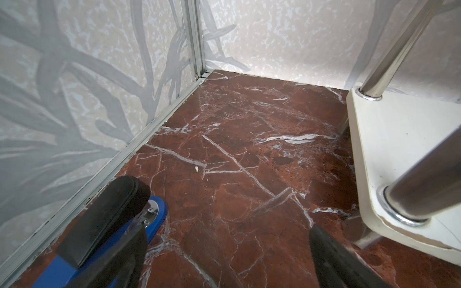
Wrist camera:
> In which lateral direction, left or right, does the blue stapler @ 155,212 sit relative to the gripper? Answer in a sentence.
In this image, the blue stapler @ 155,212 sits on the gripper's left.
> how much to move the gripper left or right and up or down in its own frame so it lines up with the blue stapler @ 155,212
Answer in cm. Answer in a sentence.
To line the gripper up with the blue stapler @ 155,212 in its own frame, it should move 8 centimeters left and 5 centimeters down.
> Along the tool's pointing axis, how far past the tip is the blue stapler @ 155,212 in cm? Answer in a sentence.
The along-axis distance from the fingertips to the blue stapler @ 155,212 works out to 6 centimeters.
